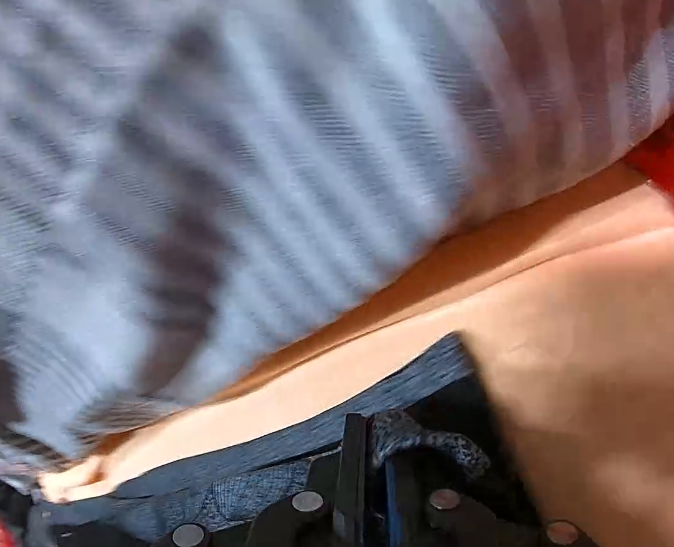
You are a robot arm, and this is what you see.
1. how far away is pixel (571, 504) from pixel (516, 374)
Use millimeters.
Roughly 50mm.
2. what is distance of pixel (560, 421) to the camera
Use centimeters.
Roughly 10.5cm.
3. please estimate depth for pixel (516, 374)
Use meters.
Roughly 0.118m.
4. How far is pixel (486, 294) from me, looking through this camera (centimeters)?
Roughly 13.2cm.
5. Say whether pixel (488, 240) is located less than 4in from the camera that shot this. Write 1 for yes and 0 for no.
0
